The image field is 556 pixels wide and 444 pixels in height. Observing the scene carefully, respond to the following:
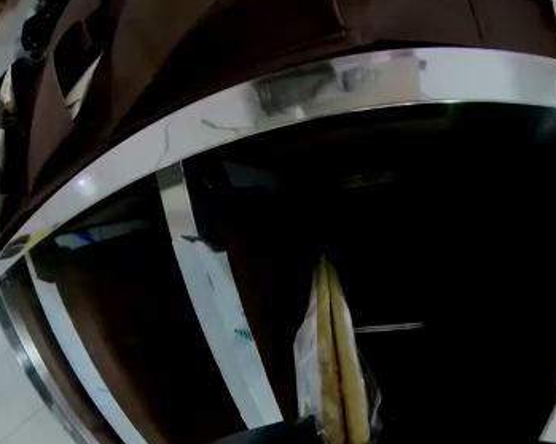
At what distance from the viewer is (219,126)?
121 mm

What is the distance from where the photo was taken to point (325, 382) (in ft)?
0.250

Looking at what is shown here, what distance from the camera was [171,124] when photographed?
127 mm

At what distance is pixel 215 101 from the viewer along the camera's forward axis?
0.387 feet

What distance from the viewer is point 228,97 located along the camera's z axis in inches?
4.55

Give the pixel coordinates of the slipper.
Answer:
(338,366)
